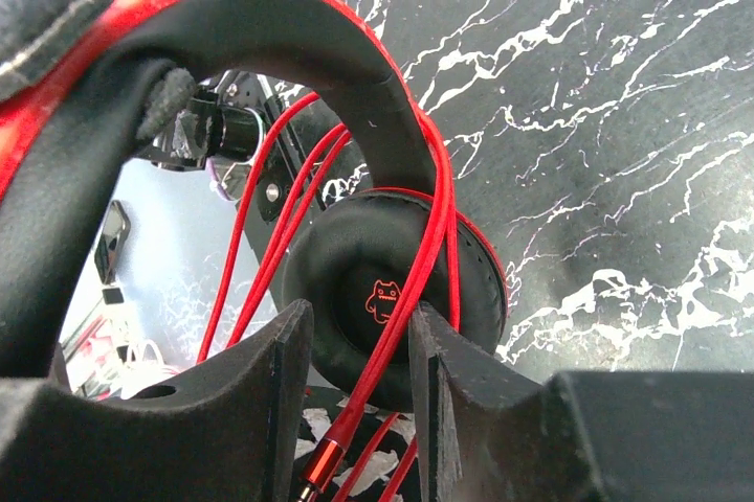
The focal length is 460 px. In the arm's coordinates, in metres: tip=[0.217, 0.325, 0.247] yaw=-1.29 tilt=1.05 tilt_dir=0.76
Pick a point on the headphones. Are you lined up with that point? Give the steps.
Headphones: pixel (34, 149)
Spot straight below the gripper: (565, 281)
Gap right in the picture ≈ 0.032 m, after correcting for the viewing angle (in raw pixels, the point is left of the landing spot)
Gap up in the picture ≈ 0.030 m
Picture right, in the arm's axes = (cos(yaw), sin(yaw)) = (cos(-1.29), sin(-1.29)) = (0.277, -0.961)
Picture up, in the arm's axes = (-sin(yaw), cos(yaw)) = (0.961, 0.277)
Move = gap right * picture right + gap up * picture up = 0.032 * (0.277, -0.961) + 0.030 * (0.961, 0.277) = (0.038, -0.022) m
New position = tip + move = (0.217, 0.325) + (0.038, -0.022) = (0.255, 0.303) m
Length of the move = sqrt(0.038^2 + (-0.022)^2) = 0.044 m
Lined up (within 0.02 m)? 0.044 >= 0.02, so no
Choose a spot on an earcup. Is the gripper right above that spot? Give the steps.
Earcup: pixel (352, 256)
Spot straight below the gripper: (565, 281)
Gap right in the picture ≈ -0.019 m
Gap up in the picture ≈ 0.018 m
Picture right, in the arm's axes = (cos(yaw), sin(yaw)) = (cos(-1.29), sin(-1.29)) = (0.277, -0.961)
Picture up, in the arm's axes = (-sin(yaw), cos(yaw)) = (0.961, 0.277)
Move = gap right * picture right + gap up * picture up = -0.019 * (0.277, -0.961) + 0.018 * (0.961, 0.277) = (0.012, 0.023) m
New position = tip + move = (0.217, 0.325) + (0.012, 0.023) = (0.229, 0.348) m
Length of the move = sqrt(0.012^2 + 0.023^2) = 0.026 m
Lined up (within 0.02 m)? 0.026 >= 0.02, so no
